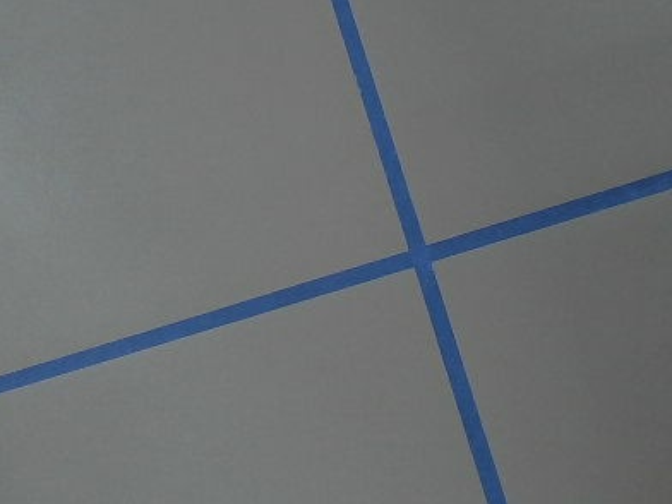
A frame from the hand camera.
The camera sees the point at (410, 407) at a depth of 0.45 m.
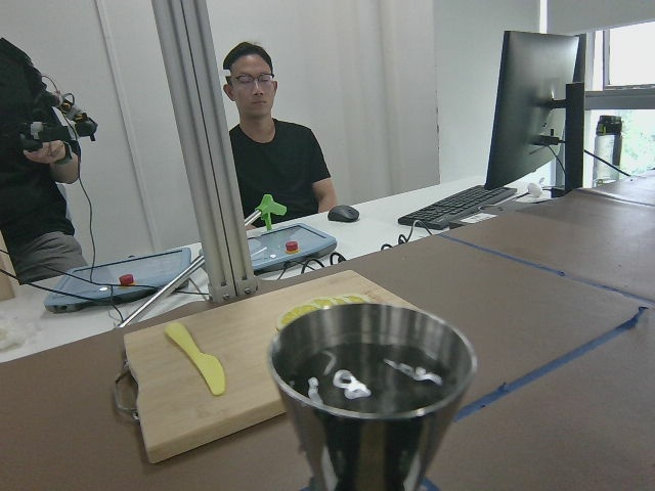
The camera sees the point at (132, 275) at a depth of 1.01 m.
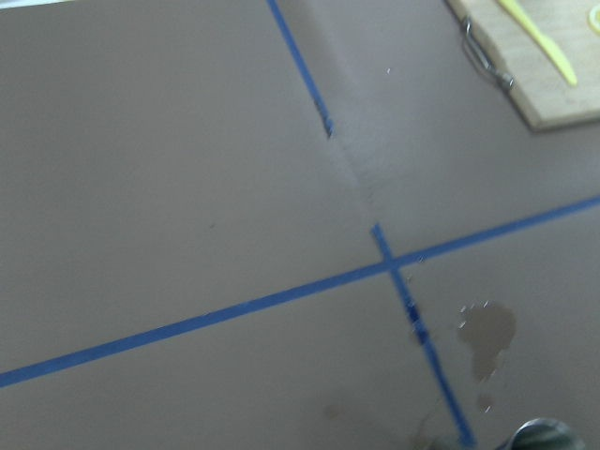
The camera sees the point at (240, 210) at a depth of 0.39 m.
